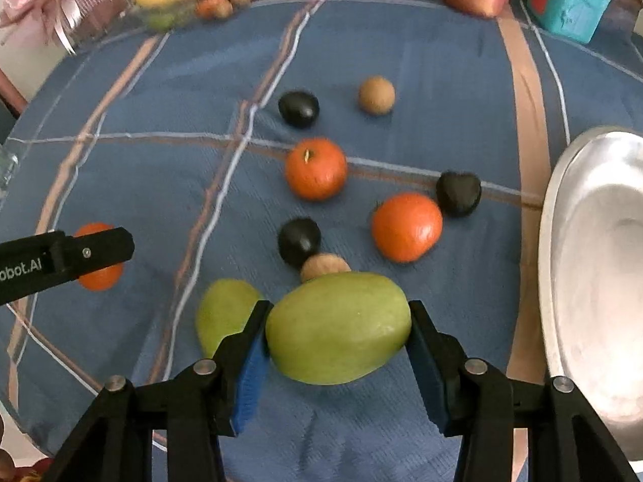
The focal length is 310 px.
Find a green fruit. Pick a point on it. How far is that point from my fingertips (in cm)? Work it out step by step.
Where the fingertips would meet: pixel (339, 313), depth ≈ 12.9 cm
Green fruit: pixel (338, 327), depth ≈ 9.7 cm
Forward = object depth - fingertip depth = 9.7 - 12.9 = -3.2 cm
Right of the fingertips ≈ 0.0 cm
Down from the fingertips ≈ -0.5 cm
Total distance = √(forward² + right² + down²) = √((-3.2)² + 0.0² + (-0.5)²) = 3.2 cm
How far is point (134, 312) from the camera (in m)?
0.190
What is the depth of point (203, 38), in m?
0.302
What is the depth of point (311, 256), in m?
0.176
